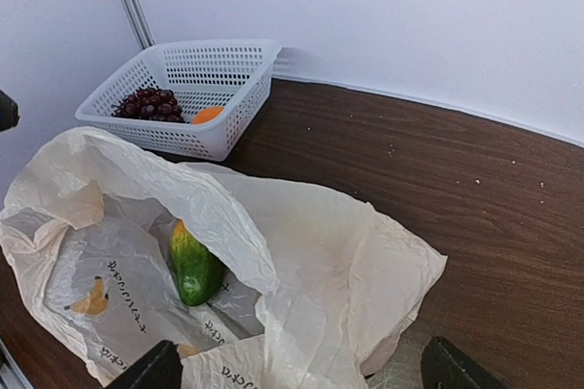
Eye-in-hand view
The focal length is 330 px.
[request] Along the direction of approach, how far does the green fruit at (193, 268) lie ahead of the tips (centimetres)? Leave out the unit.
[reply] 21.0
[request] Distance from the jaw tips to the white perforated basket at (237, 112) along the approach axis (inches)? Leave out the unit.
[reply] 16.1
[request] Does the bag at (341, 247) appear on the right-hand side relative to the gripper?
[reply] Yes
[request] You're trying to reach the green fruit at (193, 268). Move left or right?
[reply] left
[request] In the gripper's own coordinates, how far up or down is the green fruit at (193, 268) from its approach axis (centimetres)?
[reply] 12.9 down
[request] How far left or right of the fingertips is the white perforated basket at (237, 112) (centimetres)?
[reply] 9.1 left
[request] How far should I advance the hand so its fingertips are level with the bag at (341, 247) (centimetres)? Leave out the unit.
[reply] 16.1
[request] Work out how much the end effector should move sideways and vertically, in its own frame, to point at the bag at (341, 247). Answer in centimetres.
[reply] 3.4 right, 6.6 down
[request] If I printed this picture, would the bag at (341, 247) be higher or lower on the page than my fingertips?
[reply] Higher
